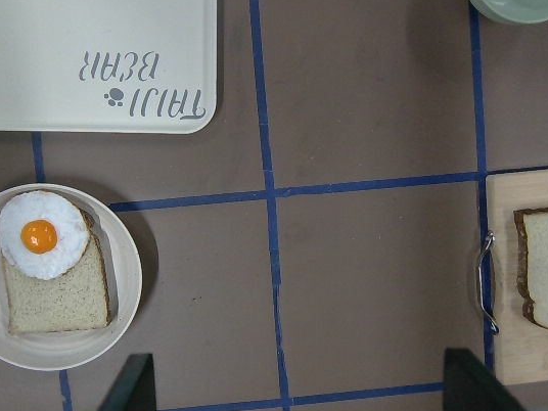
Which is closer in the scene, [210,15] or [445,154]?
[210,15]

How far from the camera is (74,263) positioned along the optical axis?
49.1cm

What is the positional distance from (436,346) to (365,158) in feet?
0.749

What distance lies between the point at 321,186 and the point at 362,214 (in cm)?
5.5

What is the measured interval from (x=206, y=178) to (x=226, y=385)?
23.5 centimetres

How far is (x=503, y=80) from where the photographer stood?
52.0cm

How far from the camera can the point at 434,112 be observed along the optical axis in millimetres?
520

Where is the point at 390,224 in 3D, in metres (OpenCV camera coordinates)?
(0.128, 0.021, 0.531)

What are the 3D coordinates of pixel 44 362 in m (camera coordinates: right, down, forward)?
(-0.245, 0.168, 0.506)

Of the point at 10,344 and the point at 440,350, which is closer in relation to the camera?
the point at 10,344

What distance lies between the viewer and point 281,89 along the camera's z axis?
0.507 metres

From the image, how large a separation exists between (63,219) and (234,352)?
0.234m

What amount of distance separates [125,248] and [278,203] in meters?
0.171

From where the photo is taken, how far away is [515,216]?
0.522 metres

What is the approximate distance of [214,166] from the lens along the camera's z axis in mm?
512

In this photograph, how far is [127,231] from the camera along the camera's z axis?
48.7 centimetres

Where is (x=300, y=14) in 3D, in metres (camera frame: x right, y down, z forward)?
(0.028, -0.202, 0.499)

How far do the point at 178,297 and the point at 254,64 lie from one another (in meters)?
0.266

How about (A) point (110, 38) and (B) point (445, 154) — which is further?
(B) point (445, 154)

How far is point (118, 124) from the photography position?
49.9 centimetres

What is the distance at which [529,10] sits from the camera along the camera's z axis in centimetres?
48.6
